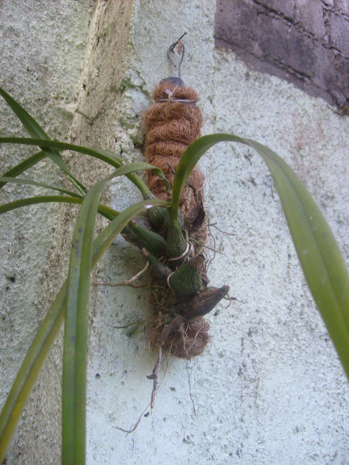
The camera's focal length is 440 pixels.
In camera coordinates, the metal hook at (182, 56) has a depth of 55 centimetres.
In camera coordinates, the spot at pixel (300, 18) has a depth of 76 centimetres.
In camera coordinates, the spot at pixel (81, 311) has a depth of 28 centimetres.
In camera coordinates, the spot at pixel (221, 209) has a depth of 61 centimetres.
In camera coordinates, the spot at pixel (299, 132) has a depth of 73 centimetres.
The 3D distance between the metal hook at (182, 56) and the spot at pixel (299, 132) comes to 27 centimetres.
